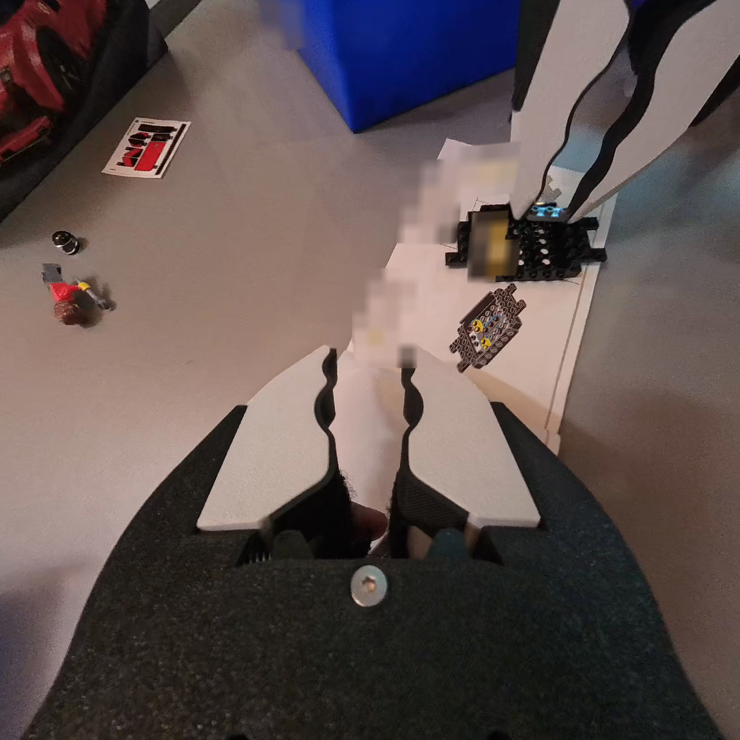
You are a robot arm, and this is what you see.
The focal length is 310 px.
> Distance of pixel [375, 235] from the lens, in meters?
0.220
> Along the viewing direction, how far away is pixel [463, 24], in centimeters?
21.4
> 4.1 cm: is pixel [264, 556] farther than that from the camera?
Yes
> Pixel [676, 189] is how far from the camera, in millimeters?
214
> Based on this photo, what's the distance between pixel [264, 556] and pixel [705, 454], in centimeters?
22.0
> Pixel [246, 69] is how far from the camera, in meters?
0.287
